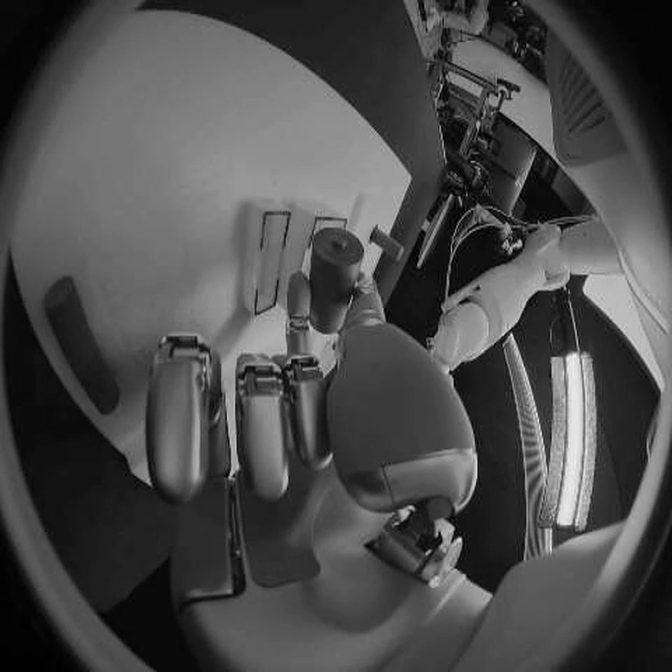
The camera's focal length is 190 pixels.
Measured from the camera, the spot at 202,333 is 3.9 in away.
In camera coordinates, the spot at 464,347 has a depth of 11.3 in.
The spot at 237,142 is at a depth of 2.4 in.
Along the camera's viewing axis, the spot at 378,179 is 7.0 in out.
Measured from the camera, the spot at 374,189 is 7.1 in away.
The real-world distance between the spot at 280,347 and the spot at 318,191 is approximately 5.0 in.
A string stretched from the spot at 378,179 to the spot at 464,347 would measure 10.5 in.
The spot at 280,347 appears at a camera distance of 7.6 in.
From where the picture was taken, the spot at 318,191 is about 4.7 in away.
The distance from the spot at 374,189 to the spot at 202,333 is 7.7 in.
